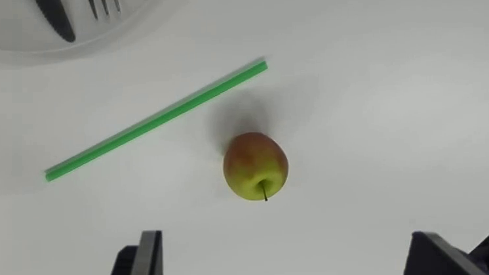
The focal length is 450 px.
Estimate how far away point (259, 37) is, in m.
0.410
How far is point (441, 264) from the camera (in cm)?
13.8
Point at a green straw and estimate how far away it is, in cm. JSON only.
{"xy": [257, 66], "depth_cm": 43.0}
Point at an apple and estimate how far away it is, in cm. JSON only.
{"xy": [254, 158], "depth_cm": 44.0}
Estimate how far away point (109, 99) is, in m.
0.423
